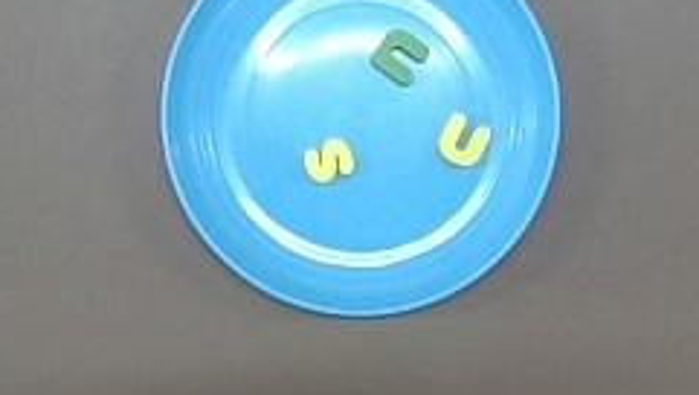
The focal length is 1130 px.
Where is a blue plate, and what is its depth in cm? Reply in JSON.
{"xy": [361, 114], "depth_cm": 57.4}
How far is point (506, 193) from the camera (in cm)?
57.2
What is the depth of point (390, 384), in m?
0.596
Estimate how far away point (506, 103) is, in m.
0.571
